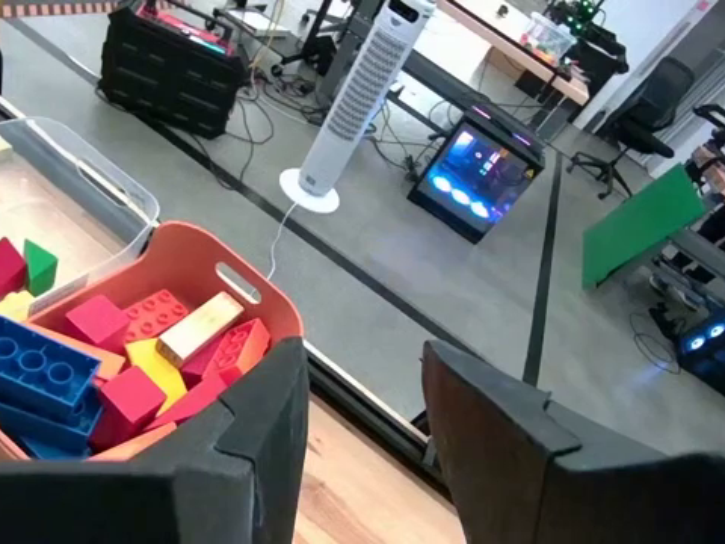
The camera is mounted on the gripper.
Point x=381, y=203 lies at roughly 275.6 centimetres from the camera.
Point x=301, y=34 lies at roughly 354.7 centimetres from the camera.
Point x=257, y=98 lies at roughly 287.8 centimetres from the camera.
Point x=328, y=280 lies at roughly 206.8 centimetres from the camera.
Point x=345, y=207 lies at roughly 253.8 centimetres from the camera.
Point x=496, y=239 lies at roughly 318.4 centimetres from the camera.
